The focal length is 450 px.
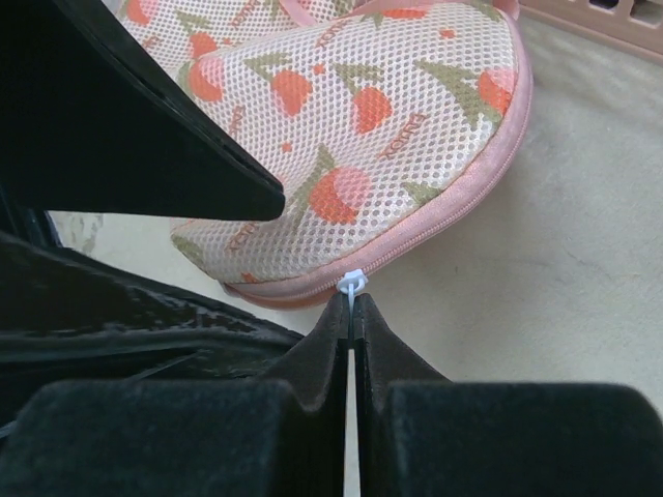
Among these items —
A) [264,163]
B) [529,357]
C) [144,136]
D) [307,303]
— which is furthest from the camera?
[529,357]

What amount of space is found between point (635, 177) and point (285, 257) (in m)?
0.174

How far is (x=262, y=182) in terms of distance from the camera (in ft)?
0.438

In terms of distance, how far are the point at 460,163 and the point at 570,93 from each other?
5.15 inches

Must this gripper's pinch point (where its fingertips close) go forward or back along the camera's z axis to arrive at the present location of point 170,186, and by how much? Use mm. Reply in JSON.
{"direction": "back", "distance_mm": 21}

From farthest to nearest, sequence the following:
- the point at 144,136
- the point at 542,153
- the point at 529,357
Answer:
the point at 542,153
the point at 529,357
the point at 144,136

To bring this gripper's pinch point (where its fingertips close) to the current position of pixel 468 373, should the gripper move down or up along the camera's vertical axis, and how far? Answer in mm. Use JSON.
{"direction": "down", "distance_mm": 42}

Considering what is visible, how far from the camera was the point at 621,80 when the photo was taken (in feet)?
0.715

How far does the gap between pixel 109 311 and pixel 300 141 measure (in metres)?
0.120

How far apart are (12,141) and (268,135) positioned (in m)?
0.095

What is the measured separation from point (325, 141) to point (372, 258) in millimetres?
56

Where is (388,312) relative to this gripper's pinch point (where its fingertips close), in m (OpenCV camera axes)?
(0.023, 0.016, 0.085)

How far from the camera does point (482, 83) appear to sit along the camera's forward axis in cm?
15.2

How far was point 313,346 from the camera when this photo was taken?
97 millimetres

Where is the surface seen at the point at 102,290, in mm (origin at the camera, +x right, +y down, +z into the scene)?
(-36, 7, 72)

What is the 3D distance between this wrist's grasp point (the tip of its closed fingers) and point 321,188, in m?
0.041

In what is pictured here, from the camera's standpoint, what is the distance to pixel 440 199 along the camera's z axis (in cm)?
14.0

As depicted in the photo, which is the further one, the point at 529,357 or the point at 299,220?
the point at 529,357

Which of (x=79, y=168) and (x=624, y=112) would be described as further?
(x=624, y=112)

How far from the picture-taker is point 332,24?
7.75 inches

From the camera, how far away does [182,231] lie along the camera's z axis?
7.09 inches

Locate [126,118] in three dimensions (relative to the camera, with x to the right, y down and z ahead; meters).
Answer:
(-0.048, -0.031, 0.108)

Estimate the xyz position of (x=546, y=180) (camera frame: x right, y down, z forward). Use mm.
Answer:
(109, -34, 220)

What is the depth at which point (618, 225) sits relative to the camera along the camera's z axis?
0.202 m

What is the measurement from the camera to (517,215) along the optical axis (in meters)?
0.221

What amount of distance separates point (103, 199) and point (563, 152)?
20.6 cm

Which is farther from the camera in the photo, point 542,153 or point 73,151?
point 542,153
